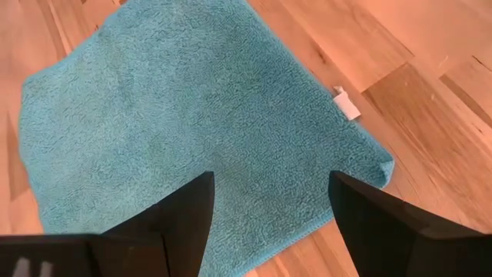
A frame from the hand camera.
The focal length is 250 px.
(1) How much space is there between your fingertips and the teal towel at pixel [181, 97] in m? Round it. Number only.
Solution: 0.15
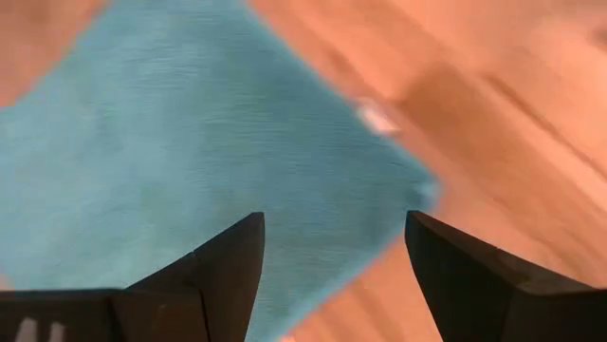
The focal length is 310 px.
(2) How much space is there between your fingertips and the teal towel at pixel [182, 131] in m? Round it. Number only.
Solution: 0.16
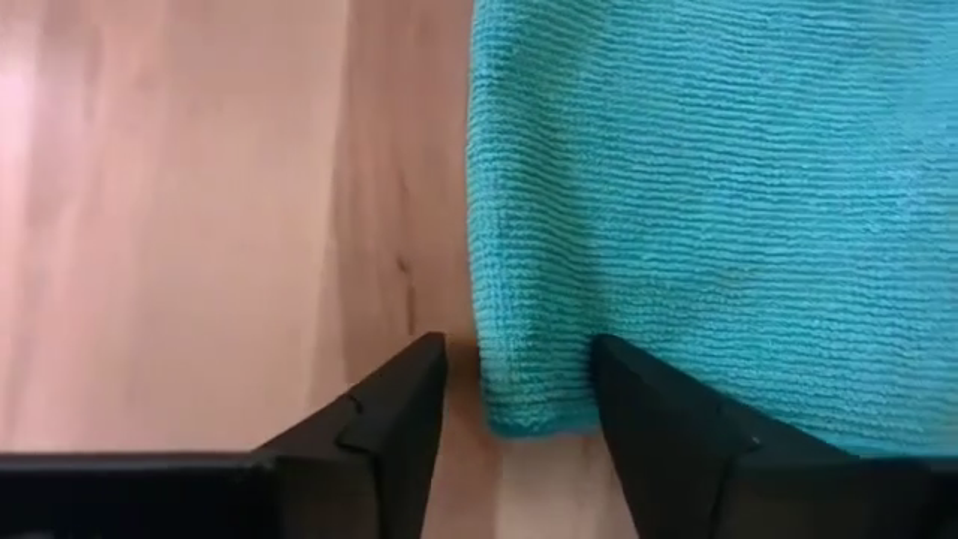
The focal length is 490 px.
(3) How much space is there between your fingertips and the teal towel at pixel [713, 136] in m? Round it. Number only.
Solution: 0.07
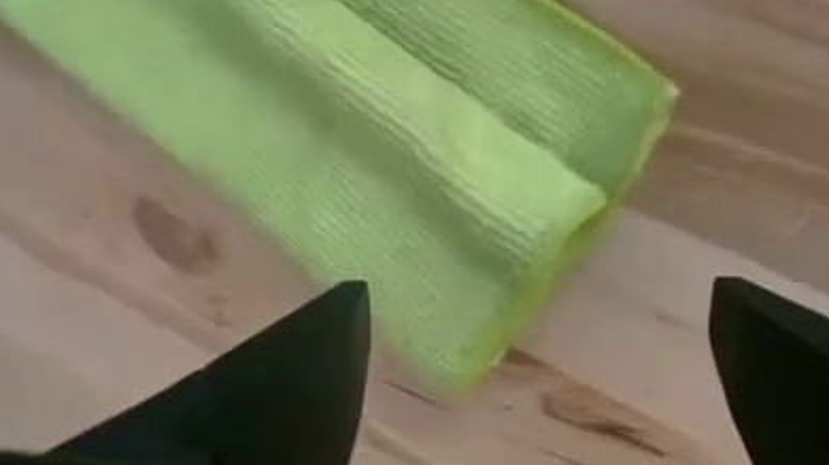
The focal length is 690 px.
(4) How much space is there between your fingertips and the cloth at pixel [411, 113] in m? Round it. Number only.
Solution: 0.06
